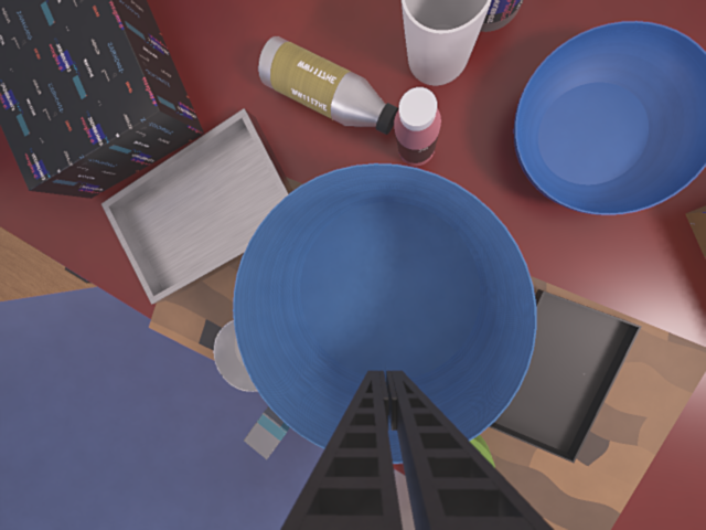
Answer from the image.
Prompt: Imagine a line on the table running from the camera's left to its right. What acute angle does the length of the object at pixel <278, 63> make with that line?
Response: 29°

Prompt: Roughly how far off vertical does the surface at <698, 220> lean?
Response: 0°

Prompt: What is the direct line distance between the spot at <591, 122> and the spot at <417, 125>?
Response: 8.6in

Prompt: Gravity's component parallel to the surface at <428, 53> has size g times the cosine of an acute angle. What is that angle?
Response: 2°

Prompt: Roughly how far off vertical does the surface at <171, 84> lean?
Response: 0°

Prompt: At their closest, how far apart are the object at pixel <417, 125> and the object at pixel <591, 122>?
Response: 2.9in

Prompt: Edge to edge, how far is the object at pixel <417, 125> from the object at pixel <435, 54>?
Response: 1.8in

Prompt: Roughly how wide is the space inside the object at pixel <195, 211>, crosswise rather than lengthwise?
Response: 5.2in

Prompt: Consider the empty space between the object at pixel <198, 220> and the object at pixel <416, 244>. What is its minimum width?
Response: 0.6in

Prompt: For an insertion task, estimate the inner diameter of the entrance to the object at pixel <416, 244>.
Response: 9.8in

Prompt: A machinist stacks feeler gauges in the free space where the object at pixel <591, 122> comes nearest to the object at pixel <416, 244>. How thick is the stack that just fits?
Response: 2.8in

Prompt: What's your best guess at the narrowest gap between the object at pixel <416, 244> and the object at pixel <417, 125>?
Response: 1.2in

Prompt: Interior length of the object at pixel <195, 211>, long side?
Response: 8.6in

